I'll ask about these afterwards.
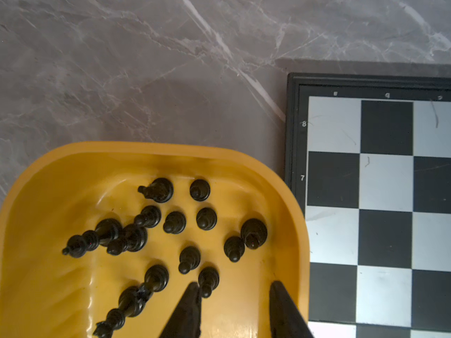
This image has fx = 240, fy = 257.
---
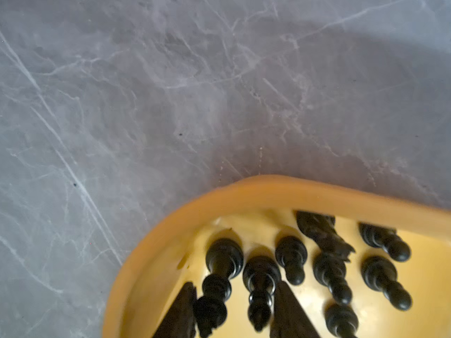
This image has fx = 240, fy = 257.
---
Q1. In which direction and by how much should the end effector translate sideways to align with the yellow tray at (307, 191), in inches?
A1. 0.7 inches to the right

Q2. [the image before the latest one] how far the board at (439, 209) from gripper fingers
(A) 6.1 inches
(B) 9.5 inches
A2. A

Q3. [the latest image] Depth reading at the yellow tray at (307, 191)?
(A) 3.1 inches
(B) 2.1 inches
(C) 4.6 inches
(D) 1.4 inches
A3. B

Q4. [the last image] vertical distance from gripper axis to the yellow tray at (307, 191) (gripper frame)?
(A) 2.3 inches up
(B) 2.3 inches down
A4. A

